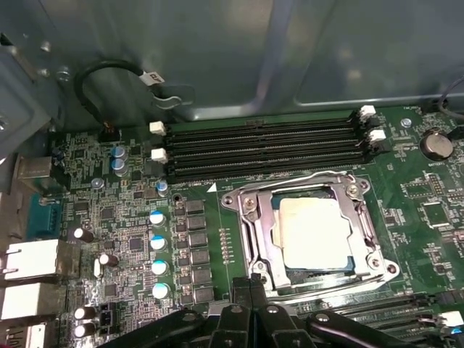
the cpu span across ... 1.9 in
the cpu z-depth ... 6.8 in
